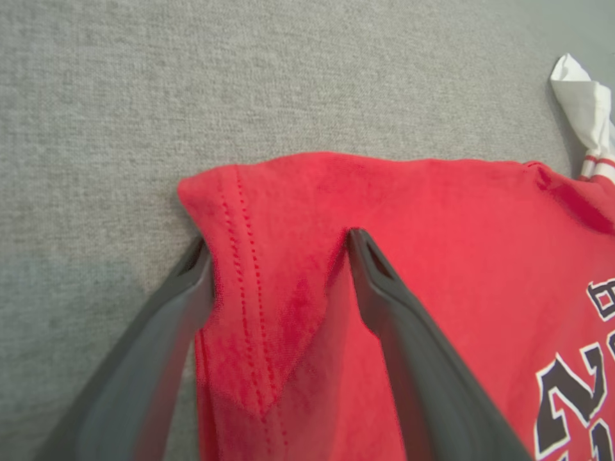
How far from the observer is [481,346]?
0.139m

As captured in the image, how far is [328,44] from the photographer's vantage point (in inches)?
5.17

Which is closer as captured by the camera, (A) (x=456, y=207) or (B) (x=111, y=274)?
(B) (x=111, y=274)

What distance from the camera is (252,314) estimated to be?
0.090 metres

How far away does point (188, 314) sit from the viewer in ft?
0.240

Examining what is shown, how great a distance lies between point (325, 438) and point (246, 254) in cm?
6.2

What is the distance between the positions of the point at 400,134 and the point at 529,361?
0.401ft

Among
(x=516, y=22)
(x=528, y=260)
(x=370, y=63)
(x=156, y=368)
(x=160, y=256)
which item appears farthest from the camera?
(x=516, y=22)

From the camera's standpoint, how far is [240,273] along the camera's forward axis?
0.290 ft

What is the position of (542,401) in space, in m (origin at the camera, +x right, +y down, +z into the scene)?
(0.110, 0.080, 0.154)

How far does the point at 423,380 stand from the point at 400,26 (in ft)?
0.556

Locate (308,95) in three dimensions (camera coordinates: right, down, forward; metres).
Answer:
(0.000, -0.053, 0.120)

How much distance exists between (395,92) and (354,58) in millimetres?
25

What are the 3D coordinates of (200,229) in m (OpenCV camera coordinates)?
(-0.031, 0.000, 0.087)

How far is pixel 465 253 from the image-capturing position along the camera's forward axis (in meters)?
0.144

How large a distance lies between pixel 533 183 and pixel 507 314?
79 millimetres

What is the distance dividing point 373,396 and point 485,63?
20.9cm

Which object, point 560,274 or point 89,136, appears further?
point 560,274

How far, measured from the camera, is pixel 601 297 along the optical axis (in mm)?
198

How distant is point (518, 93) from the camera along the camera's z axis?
0.216m

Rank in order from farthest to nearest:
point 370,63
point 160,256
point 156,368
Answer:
point 370,63 → point 160,256 → point 156,368

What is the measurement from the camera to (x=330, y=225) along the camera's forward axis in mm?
108

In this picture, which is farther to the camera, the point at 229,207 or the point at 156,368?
the point at 229,207
